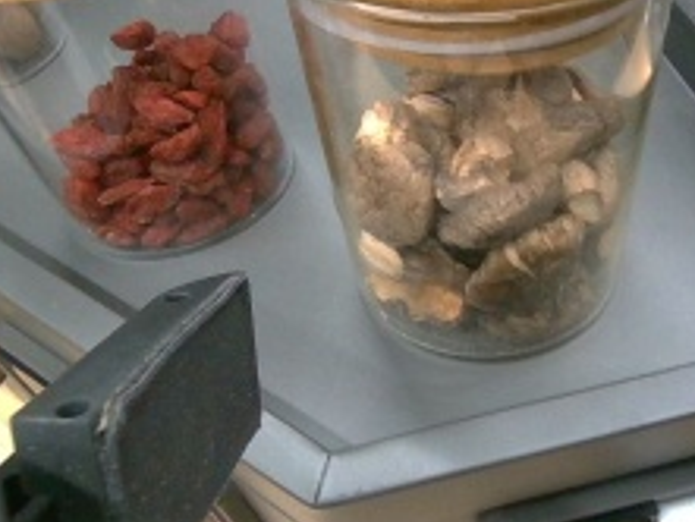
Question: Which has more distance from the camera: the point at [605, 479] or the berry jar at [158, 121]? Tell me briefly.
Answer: The more distant is the berry jar at [158, 121].

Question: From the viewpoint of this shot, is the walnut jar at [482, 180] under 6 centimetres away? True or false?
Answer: False

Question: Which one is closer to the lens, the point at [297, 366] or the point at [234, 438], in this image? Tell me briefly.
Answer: the point at [234, 438]

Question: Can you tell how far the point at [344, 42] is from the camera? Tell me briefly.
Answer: Depth: 10.1 centimetres.

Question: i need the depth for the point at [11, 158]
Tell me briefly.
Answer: Maybe 23.0 centimetres.

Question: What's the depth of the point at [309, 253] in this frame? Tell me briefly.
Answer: Its depth is about 18.0 centimetres.

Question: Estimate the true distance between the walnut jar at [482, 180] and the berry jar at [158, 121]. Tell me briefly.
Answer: Approximately 8.5 centimetres.

